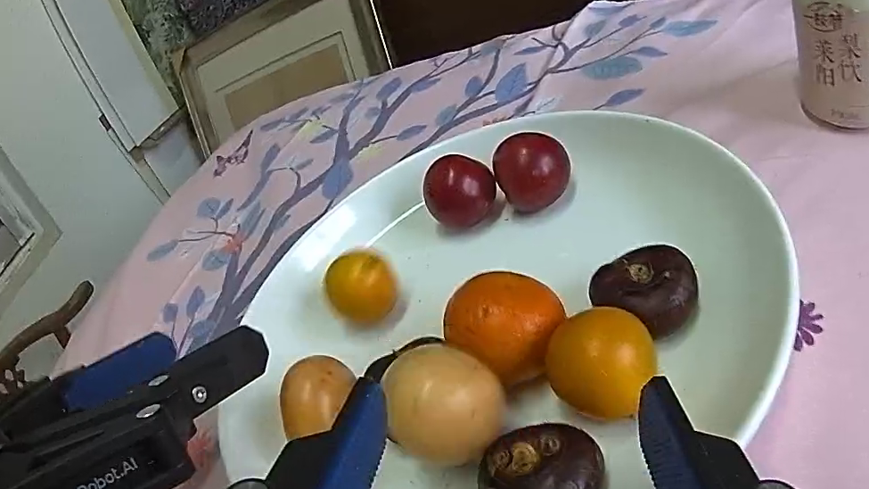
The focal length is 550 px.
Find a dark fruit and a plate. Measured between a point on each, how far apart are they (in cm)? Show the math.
Dark fruit: at (652, 283), depth ≈ 20.0 cm
Plate: at (647, 178), depth ≈ 26.8 cm
Gap across the image ≈ 5.0 cm
Depth gap = 26.8 - 20.0 = 6.8 cm
Straight-line distance = sqrt(gap across the image^2 + depth gap^2) = sqrt(5.0^2 + 6.8^2) = 8.4 cm
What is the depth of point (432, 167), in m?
0.292
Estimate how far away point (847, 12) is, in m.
0.218
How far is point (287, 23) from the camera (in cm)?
110.3
